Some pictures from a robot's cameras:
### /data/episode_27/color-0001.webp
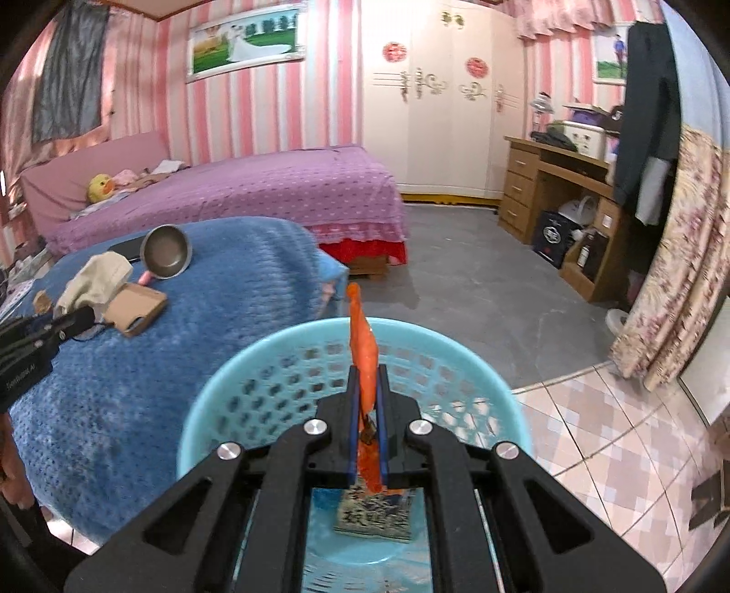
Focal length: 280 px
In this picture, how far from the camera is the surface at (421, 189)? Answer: approximately 237 cm
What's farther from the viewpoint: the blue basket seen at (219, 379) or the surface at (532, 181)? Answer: the surface at (532, 181)
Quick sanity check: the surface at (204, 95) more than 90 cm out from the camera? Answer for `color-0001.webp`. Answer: yes
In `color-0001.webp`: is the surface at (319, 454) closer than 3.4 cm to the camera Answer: no
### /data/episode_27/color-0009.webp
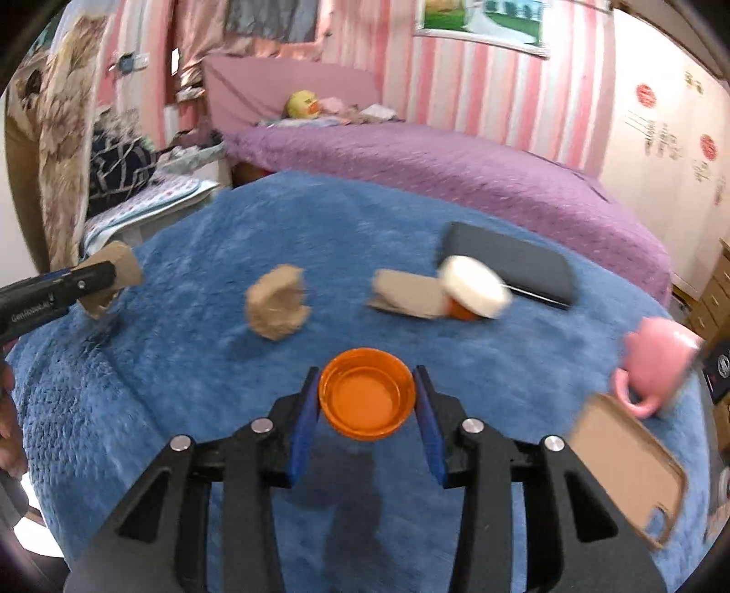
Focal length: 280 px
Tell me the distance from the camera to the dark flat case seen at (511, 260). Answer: approximately 26 cm
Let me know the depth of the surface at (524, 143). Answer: approximately 204 cm
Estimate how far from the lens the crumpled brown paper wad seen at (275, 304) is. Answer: approximately 17 cm
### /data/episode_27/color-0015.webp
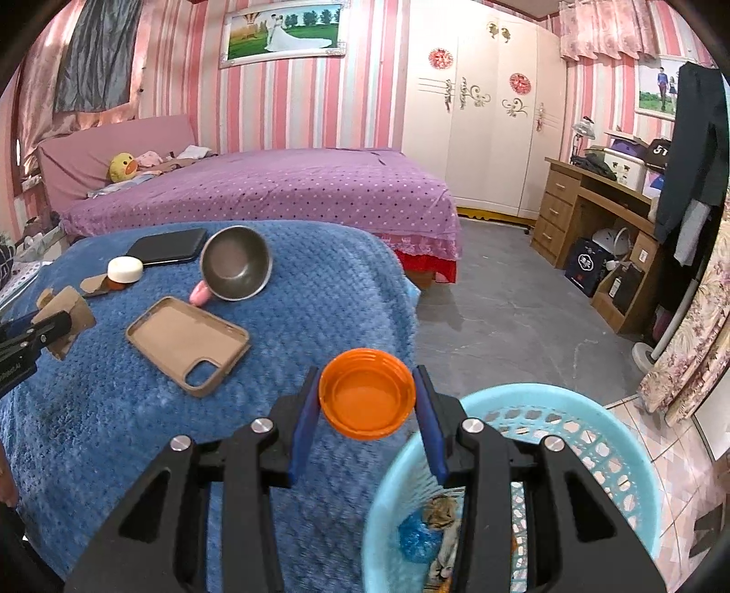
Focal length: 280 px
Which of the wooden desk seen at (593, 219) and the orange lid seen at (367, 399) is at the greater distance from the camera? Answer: the wooden desk
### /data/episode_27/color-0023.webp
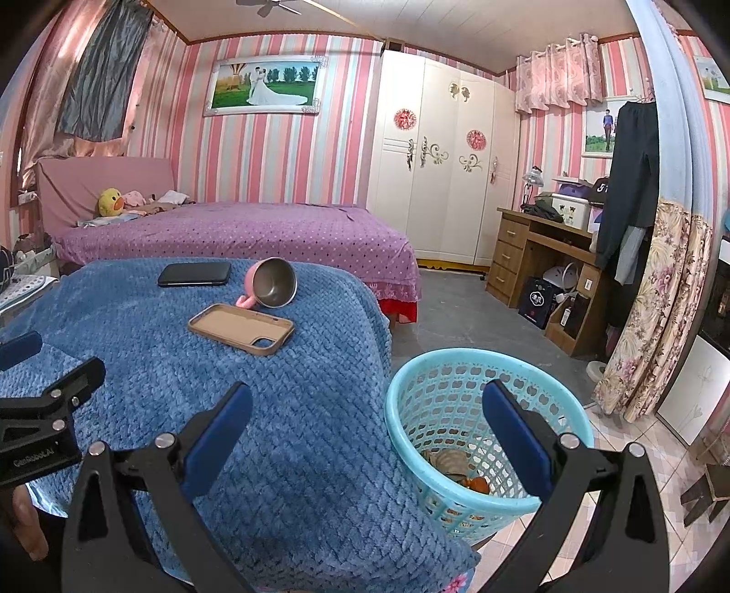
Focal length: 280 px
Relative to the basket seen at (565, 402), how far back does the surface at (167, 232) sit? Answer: approximately 78 cm
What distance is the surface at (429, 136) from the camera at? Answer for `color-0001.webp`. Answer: approximately 211 cm
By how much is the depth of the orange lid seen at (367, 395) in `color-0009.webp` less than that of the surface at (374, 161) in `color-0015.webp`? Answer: 129 cm
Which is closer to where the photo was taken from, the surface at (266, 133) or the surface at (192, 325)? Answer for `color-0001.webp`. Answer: the surface at (192, 325)
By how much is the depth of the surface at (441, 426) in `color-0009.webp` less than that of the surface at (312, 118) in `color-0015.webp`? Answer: 230 cm
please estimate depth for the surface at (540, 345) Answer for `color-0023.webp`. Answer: approximately 146 cm
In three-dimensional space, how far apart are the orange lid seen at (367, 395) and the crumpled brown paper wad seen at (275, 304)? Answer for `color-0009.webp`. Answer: approximately 9 cm
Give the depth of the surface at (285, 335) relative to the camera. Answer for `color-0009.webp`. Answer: approximately 19 cm
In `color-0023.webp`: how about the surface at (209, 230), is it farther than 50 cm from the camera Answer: yes
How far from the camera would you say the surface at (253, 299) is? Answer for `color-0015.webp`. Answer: approximately 28 cm
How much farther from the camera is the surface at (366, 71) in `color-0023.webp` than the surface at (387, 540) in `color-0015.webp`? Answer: 229 cm
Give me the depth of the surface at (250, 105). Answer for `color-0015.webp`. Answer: approximately 223 cm
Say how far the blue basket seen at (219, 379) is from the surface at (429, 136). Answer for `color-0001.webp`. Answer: approximately 250 cm
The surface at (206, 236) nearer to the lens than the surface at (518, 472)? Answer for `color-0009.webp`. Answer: no
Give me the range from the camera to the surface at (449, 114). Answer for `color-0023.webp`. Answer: approximately 220 cm
